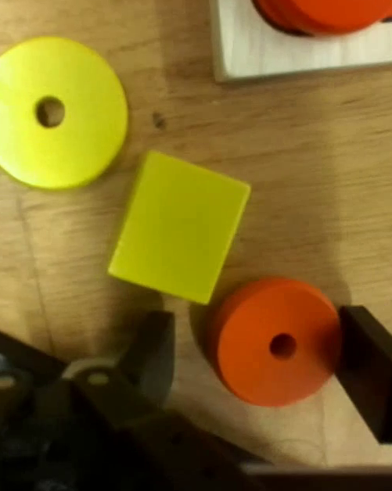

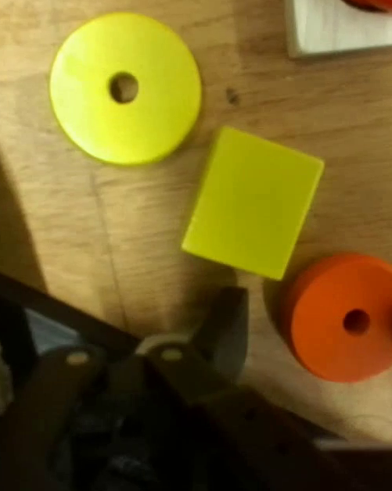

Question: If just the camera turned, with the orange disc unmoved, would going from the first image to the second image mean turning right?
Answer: no

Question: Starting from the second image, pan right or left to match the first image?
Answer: right

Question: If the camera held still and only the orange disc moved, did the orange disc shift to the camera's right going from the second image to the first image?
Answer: no

